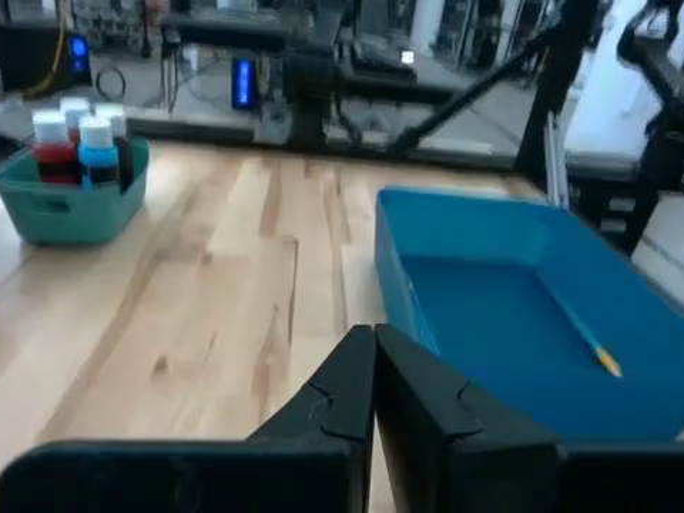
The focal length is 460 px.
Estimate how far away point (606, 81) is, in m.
3.859
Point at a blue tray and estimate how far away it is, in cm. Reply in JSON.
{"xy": [506, 282], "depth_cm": 44.9}
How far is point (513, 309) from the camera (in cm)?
40.7
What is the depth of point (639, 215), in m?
0.773
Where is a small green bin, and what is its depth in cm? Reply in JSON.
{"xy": [63, 215], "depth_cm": 39.4}
